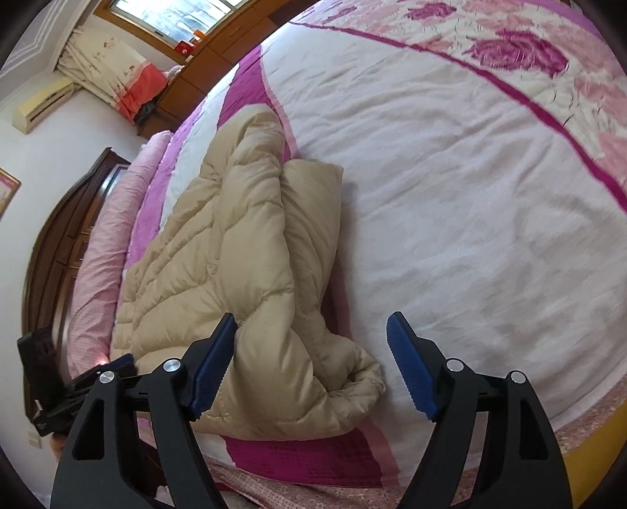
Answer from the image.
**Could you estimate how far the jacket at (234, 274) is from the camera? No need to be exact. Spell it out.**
Twelve centimetres.

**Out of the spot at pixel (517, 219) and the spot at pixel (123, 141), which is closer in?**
The spot at pixel (517, 219).

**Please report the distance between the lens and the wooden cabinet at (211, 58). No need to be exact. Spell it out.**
One hundred forty-four centimetres.

